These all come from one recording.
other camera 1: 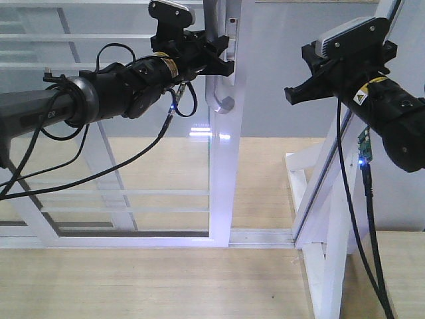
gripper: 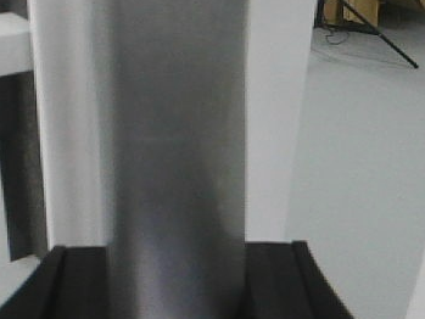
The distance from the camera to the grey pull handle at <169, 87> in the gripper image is nine centimetres.
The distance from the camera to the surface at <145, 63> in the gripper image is nine centimetres.
